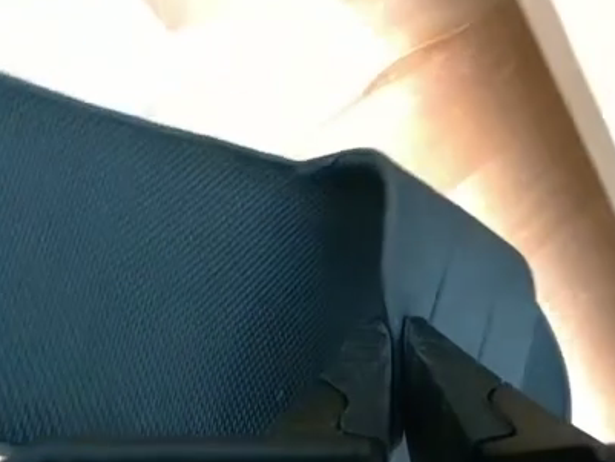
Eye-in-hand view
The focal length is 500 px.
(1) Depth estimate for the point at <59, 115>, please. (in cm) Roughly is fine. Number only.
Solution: 13
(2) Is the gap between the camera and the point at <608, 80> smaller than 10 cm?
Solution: no
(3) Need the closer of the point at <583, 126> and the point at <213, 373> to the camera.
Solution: point at <213, 373>
